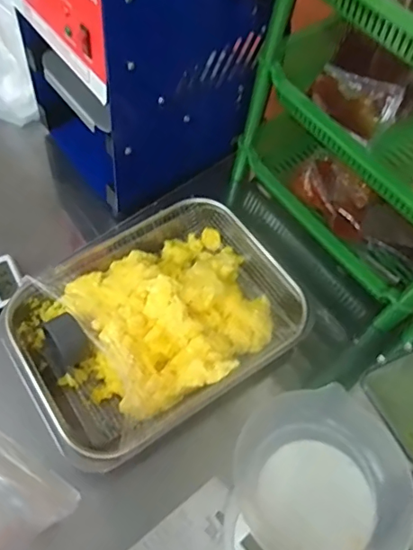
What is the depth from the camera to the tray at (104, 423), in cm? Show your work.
Edge pixels: (32, 400), (263, 246)
Physical span parallel to the image plane ≈ 31.2 cm
Span in the image = sqrt((263 - 32)^2 + (400 - 246)^2) = 278 px
Focal length ≈ 520 px
Distance from the camera = focal length * physical span / span in the image = 520 * 31.2 / 278 = 58.4 cm
